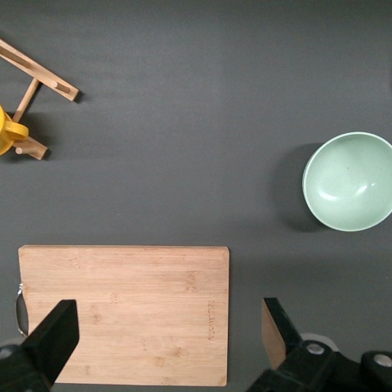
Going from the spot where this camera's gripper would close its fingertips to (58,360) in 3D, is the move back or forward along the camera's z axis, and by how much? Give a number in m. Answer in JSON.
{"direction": "back", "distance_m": 0.037}

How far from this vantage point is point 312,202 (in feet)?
1.513

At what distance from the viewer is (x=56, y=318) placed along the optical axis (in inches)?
5.03

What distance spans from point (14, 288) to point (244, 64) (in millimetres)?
507

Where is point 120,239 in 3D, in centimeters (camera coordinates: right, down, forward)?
(-11.8, 6.8, 49.7)

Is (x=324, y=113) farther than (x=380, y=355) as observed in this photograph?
Yes

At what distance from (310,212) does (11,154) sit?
468 mm

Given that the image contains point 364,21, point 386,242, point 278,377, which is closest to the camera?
point 278,377

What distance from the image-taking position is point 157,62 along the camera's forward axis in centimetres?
45.7

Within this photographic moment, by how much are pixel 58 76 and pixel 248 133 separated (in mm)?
291

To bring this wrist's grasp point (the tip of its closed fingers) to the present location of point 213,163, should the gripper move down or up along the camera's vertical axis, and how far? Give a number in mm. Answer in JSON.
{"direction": "up", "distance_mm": 114}

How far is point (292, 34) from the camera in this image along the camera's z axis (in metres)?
0.448

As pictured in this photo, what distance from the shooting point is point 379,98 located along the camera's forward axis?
1.505 ft

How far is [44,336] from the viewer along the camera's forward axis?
0.115m

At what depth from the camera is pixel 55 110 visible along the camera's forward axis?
46.9 centimetres

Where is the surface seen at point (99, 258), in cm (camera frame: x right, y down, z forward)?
(-15.1, 9.7, 48.9)

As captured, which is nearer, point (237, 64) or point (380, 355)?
point (380, 355)

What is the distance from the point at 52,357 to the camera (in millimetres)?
121

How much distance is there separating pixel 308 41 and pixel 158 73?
217 millimetres

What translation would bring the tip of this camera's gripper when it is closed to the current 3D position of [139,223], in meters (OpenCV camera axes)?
(-0.076, -0.021, 0.330)

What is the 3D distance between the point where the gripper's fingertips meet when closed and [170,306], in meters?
0.355

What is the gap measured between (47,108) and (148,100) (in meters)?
0.152

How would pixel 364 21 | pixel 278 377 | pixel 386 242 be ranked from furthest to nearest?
pixel 386 242
pixel 364 21
pixel 278 377

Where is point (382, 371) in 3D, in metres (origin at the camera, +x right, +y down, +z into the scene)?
(0.054, 0.051, 0.092)

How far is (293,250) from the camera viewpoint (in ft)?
1.625

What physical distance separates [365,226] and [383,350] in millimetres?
238
